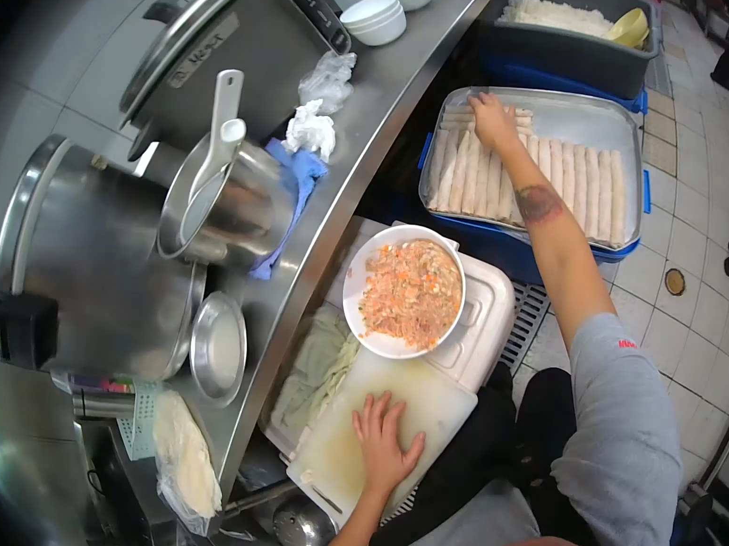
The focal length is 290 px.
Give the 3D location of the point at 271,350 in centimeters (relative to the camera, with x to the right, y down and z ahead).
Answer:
(-12.1, 9.8, 35.4)

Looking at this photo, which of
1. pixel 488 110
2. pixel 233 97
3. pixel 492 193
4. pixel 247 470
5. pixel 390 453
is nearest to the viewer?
pixel 233 97

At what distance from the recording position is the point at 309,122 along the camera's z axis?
0.355 metres

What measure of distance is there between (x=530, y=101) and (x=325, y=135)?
0.492 m

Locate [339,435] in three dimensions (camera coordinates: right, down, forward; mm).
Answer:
(-49, 290, 463)

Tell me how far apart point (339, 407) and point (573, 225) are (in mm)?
469

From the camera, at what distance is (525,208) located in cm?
35.7

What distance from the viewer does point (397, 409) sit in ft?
1.330

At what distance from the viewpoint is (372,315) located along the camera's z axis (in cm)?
46.3

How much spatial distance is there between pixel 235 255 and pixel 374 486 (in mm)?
403

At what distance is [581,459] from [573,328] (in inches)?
5.84

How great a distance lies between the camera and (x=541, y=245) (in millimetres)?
322

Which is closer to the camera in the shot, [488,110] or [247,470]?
[488,110]

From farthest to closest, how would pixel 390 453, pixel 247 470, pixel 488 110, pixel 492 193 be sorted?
pixel 247 470 → pixel 492 193 → pixel 488 110 → pixel 390 453

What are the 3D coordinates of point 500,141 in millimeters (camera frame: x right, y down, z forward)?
(214, -215, 398)

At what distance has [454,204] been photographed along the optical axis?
1.768 ft

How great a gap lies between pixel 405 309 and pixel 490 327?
132 mm

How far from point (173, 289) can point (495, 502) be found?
55.4 centimetres

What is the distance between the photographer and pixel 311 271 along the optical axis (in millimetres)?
358

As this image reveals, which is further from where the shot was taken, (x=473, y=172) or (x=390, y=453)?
(x=473, y=172)

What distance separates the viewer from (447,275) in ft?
1.254

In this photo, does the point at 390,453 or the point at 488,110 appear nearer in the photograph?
the point at 390,453

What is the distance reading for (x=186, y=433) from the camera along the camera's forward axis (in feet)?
1.280
